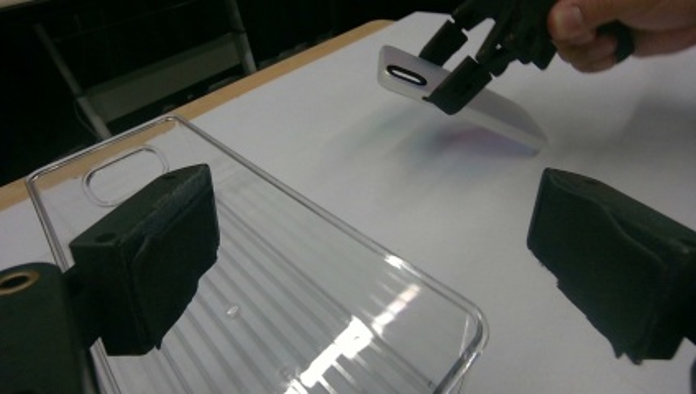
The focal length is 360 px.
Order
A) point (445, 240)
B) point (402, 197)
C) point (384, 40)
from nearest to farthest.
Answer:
point (445, 240), point (402, 197), point (384, 40)

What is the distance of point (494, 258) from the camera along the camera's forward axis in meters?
0.223

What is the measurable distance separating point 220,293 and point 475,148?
0.236 metres

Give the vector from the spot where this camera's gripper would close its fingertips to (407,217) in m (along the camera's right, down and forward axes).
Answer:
(0.034, 0.013, 0.148)

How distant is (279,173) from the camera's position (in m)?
0.319

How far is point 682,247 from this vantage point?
2.36 inches

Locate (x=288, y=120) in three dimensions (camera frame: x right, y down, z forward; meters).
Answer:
(-0.066, -0.085, 0.392)

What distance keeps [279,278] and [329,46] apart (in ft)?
1.688

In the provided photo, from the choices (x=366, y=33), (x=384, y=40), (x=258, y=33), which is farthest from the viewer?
(x=258, y=33)

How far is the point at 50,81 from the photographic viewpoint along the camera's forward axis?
1.322 metres

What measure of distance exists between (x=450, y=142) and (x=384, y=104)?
0.335 feet

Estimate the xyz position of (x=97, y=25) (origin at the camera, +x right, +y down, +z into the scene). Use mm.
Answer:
(-1017, -700, 1436)

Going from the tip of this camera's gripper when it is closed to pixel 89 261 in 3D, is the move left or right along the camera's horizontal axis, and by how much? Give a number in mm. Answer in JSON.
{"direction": "left", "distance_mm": 54}

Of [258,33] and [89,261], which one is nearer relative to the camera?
[89,261]

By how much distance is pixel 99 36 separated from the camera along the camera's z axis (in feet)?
4.778

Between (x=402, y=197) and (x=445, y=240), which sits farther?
(x=402, y=197)

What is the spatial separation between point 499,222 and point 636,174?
0.119 m

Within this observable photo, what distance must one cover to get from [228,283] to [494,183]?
208 millimetres

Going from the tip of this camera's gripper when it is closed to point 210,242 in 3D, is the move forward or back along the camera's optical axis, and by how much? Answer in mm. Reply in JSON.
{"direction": "back", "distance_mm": 21}

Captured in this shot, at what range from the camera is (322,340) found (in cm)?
19.5

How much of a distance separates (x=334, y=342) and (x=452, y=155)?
7.55 inches

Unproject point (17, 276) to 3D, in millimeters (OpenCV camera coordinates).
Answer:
(-55, 13, 59)

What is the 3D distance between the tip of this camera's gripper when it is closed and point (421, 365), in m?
0.111

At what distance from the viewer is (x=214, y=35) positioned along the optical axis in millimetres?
1769

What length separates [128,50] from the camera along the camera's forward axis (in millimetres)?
1552

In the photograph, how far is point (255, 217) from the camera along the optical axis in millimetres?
278

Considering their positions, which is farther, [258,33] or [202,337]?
[258,33]
